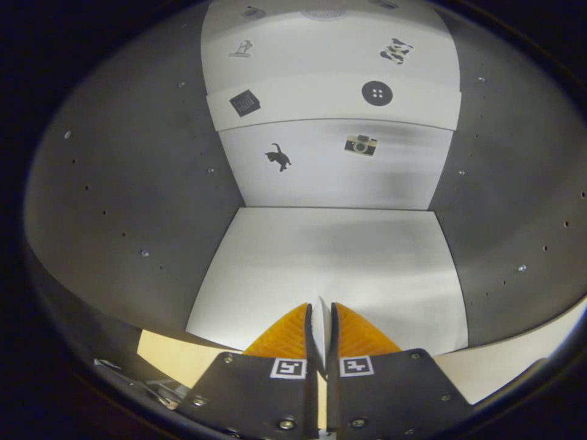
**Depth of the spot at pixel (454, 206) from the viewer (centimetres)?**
About 20.3 centimetres

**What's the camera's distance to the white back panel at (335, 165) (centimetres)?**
About 26.4 centimetres

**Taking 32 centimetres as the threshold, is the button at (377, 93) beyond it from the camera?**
No

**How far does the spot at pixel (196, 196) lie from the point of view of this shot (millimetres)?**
About 235 millimetres

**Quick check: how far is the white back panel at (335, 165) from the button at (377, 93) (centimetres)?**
About 12.8 centimetres

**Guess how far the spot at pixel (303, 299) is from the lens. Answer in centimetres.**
About 20.6 centimetres

